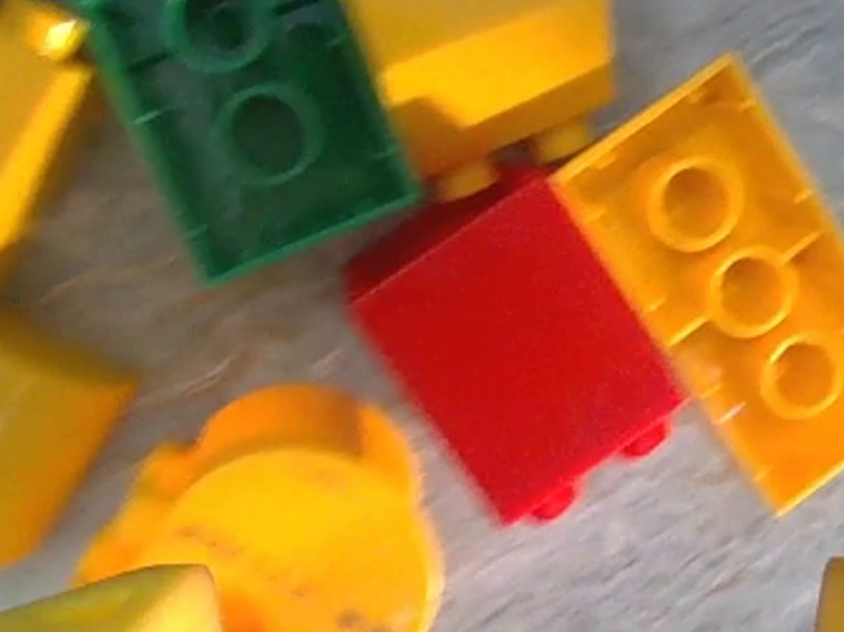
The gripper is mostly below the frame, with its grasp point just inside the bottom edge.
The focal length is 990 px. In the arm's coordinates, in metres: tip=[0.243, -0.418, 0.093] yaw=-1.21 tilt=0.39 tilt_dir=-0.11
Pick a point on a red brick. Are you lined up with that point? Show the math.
Red brick: at (515, 341)
Spot straight below the gripper: (459, 478)
Gap right in the picture ≈ 0.008 m
Gap up in the picture ≈ 0.018 m
Picture right, in the arm's axes = (cos(yaw), sin(yaw)) = (cos(-1.21), sin(-1.21)) = (0.353, -0.936)
Picture up, in the arm's axes = (-sin(yaw), cos(yaw)) = (0.936, 0.353)
Move = gap right * picture right + gap up * picture up = 0.008 * (0.353, -0.936) + 0.018 * (0.936, 0.353) = (0.020, -0.001) m
Goal = tip + move = (0.243, -0.418) + (0.020, -0.001) = (0.263, -0.419) m
Distance to move = sqrt(0.020^2 + (-0.001)^2) = 0.02002 m
Lined up (within 0.02 m)? 0.02002 >= 0.02, so no
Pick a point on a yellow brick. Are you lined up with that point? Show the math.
Yellow brick: at (749, 283)
Spot straight below the gripper: (459, 478)
Gap right in the picture ≈ 0.047 m
Gap up in the picture ≈ 0.024 m
Picture right, in the arm's axes = (cos(yaw), sin(yaw)) = (cos(-1.21), sin(-1.21)) = (0.353, -0.936)
Picture up, in the arm's axes = (-sin(yaw), cos(yaw)) = (0.936, 0.353)
Move = gap right * picture right + gap up * picture up = 0.047 * (0.353, -0.936) + 0.024 * (0.936, 0.353) = (0.039, -0.036) m
Goal = tip + move = (0.243, -0.418) + (0.039, -0.036) = (0.282, -0.454) m
Distance to move = sqrt(0.039^2 + (-0.036)^2) = 0.053 m
Lined up (within 0.02 m)? 0.053 >= 0.02, so no
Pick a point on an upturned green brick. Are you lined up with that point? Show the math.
Upturned green brick: at (200, 44)
Spot straight below the gripper: (459, 478)
Gap right in the picture ≈ -0.033 m
Gap up in the picture ≈ 0.058 m
Picture right, in the arm's axes = (cos(yaw), sin(yaw)) = (cos(-1.21), sin(-1.21)) = (0.353, -0.936)
Picture up, in the arm's axes = (-sin(yaw), cos(yaw)) = (0.936, 0.353)
Move = gap right * picture right + gap up * picture up = -0.033 * (0.353, -0.936) + 0.058 * (0.936, 0.353) = (0.043, 0.051) m
Goal = tip + move = (0.243, -0.418) + (0.043, 0.051) = (0.286, -0.367) m
Distance to move = sqrt(0.043^2 + 0.051^2) = 0.067 m
Lined up (within 0.02 m)? 0.067 >= 0.02, so no
